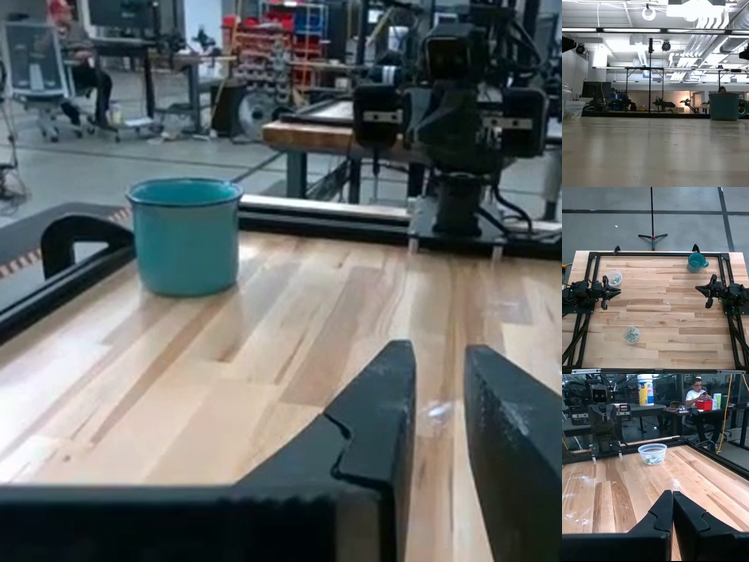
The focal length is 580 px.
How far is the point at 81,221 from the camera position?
69.2 cm

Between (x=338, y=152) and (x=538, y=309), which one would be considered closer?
(x=538, y=309)

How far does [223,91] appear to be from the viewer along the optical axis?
17.624 ft

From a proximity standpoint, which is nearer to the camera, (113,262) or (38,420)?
(38,420)

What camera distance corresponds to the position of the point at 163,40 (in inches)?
210.93

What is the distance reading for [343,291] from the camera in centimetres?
60.5

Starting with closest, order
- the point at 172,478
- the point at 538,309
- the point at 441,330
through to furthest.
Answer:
the point at 172,478, the point at 441,330, the point at 538,309

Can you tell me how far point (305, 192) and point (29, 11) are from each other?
14.428 ft

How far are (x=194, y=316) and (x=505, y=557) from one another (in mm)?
491

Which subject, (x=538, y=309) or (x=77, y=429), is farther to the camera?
(x=538, y=309)

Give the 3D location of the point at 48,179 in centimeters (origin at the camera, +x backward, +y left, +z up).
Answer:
(-453.0, 162.9, 73.5)

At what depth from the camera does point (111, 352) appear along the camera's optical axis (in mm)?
499

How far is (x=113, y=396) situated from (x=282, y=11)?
495.2 cm

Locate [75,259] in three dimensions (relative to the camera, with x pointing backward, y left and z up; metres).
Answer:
(-0.705, 0.225, 0.024)

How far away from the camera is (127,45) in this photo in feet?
17.647

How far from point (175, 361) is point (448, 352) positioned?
0.737ft

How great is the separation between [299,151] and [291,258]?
114.0 cm

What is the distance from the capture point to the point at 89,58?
18.112ft

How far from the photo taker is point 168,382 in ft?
1.488

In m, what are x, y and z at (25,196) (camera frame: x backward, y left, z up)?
(-4.120, 1.620, 0.548)

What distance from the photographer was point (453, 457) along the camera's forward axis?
0.358m

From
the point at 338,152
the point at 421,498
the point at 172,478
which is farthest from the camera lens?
the point at 338,152

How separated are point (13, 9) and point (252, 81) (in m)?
1.978
